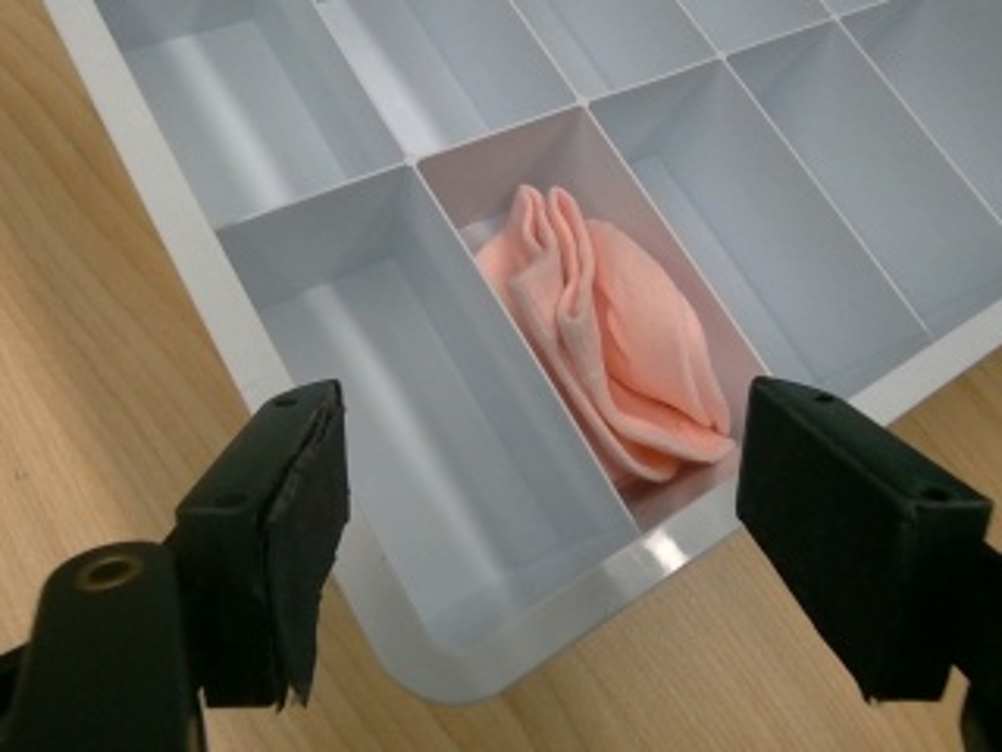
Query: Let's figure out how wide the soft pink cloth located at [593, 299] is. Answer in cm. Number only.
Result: 4.0
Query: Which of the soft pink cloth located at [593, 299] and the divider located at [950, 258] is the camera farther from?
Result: divider
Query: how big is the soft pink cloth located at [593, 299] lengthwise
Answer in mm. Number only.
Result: 98
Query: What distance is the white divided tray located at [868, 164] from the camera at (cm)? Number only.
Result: 25.7
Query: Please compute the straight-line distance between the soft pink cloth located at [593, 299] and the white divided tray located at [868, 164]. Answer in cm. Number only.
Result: 14.5
